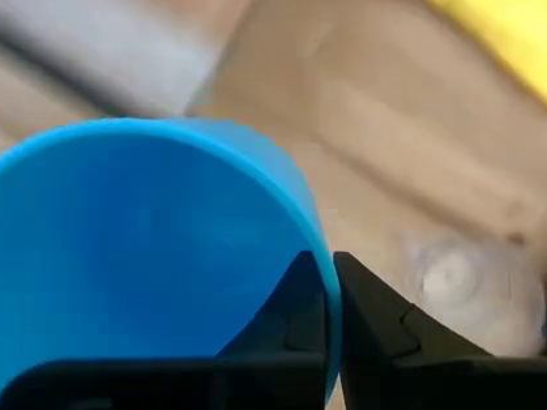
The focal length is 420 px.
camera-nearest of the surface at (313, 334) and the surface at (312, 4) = The surface at (313, 334)
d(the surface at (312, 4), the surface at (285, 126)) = 9.7 cm
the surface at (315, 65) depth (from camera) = 33.0 cm
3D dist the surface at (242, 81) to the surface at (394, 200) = 15.3 cm
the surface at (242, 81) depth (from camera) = 34.0 cm
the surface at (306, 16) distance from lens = 33.0 cm
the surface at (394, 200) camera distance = 32.6 cm
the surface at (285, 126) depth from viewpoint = 33.6 cm
